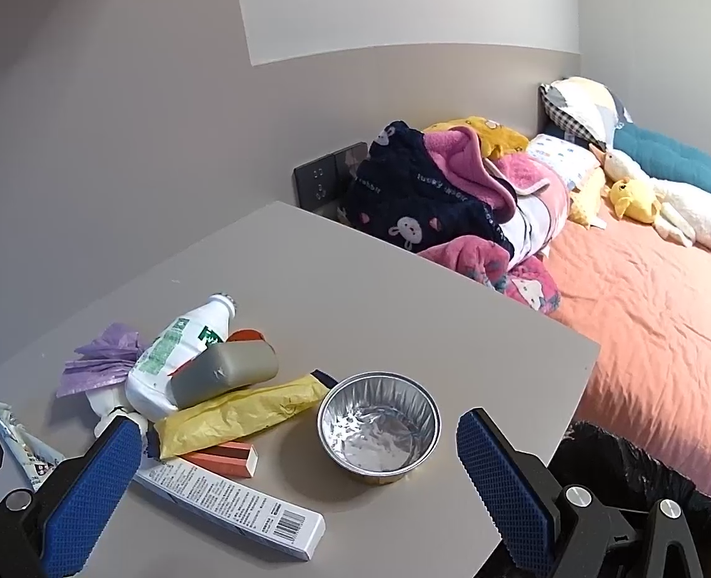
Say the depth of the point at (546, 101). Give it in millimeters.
Maybe 1395 mm.
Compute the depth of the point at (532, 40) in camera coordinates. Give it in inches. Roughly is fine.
46 in from the camera.
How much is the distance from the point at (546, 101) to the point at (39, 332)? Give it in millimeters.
Approximately 1850 mm.
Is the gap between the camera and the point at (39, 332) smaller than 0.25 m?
No.
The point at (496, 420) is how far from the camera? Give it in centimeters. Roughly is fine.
28 cm, roughly.
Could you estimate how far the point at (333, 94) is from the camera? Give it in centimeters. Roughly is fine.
I'd say 59 cm.
